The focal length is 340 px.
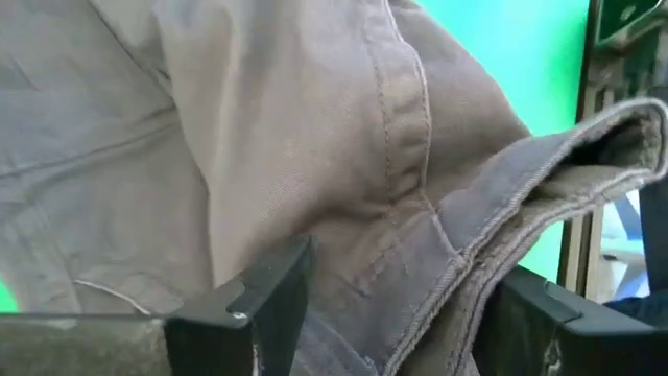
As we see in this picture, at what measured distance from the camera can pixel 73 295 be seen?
178 millimetres

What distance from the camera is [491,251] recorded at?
0.079m

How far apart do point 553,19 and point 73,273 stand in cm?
34.7

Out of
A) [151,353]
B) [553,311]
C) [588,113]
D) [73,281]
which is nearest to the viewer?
[151,353]

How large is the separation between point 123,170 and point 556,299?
0.696ft

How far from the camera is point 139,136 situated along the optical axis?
19.6 cm

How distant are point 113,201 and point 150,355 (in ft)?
0.614

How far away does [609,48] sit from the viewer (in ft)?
0.735

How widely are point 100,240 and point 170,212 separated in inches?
1.56

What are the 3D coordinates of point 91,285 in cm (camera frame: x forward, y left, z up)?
(17.9, 13.2, -5.1)

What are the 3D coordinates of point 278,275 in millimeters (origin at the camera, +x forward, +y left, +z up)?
(75, 13, -19)

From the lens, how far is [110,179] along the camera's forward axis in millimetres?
191

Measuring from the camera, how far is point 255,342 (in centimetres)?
6.0

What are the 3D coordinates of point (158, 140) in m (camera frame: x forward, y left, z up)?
(0.198, 0.106, 0.030)

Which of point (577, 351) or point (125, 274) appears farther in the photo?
point (125, 274)

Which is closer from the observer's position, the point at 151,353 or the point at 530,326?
the point at 151,353

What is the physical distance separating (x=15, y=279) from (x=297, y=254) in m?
0.182

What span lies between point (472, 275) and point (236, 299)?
0.056 metres

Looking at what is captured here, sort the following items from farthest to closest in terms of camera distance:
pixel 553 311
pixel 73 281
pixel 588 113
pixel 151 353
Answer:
pixel 588 113 > pixel 73 281 > pixel 553 311 > pixel 151 353

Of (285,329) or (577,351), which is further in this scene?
(285,329)

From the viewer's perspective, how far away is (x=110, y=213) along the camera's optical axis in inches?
7.42

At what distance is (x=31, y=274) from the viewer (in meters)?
0.177

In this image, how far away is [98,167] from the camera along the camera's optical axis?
19.1 cm
